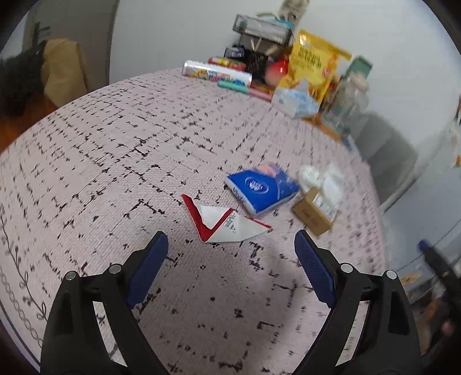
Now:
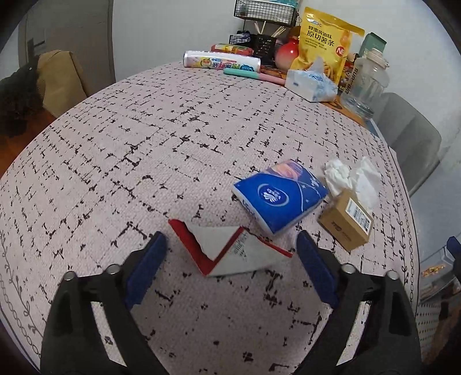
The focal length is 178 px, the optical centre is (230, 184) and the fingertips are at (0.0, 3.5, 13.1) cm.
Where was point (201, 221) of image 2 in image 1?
[200, 202]
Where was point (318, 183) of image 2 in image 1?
[291, 181]
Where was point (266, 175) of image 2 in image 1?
[251, 172]
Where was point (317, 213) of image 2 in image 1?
[291, 204]
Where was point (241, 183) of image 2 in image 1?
[232, 176]
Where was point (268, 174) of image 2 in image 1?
[253, 171]
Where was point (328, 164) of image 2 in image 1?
[302, 169]
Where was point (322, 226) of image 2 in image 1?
[295, 214]
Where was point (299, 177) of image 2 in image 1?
[276, 175]
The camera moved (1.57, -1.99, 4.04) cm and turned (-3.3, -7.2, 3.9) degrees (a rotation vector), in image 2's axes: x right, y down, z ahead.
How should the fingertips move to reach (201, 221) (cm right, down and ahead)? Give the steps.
In image 1: (200, 202)
Lens distortion: small
Without the rotation = (200, 202) rotated by (3.3, 7.2, -3.9) degrees = (224, 193)
Shift in y = 193 − 221 = -28 px
Pixels from centre = 193 − 184 = 9 px
Depth = (focal length × move down − pixels from centre × move ahead) / shift = (178 × (-1.99) − 9 × 4.04) / (-28) = (-354.22 − 36.36) / (-28) = -390.58 / (-28) = 13.9 cm
Right of the camera = (x − centre x) × depth / focal length = (201 − 230) × 13.9 / 178 = -2.3 cm
Down from the camera = (y − centre y) × depth / focal length = (221 − 184) × 13.9 / 178 = 2.9 cm
From the fingertips = (right, down, depth) − fingertips = (-2.3, 2.9, 13.9) − (0.0, 3.5, 13.1) = (-2.3, -0.6, 0.8) cm
Between the fingers? maybe
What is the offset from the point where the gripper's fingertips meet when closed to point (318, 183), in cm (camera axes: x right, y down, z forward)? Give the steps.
In image 1: (291, 181)
Lens distortion: small
Without the rotation = (291, 181) rotated by (3.3, 7.2, -3.9) degrees = (317, 165)
Shift in y = 165 − 183 = -18 px
Pixels from centre = 165 − 184 = -19 px
Depth = (focal length × move down − pixels from centre × move ahead) / shift = (178 × (-1.99) − (-19) × 4.04) / (-18) = (-354.22 − (-76.76)) / (-18) = -277.46 / (-18) = 15.4 cm
Right of the camera ≈ 8.4 cm
Down from the camera ≈ -0.1 cm
From the fingertips = (right, down, depth) − fingertips = (8.4, -0.1, 15.4) − (0.0, 3.5, 13.1) = (8.4, -3.6, 2.3) cm
Between the fingers? no
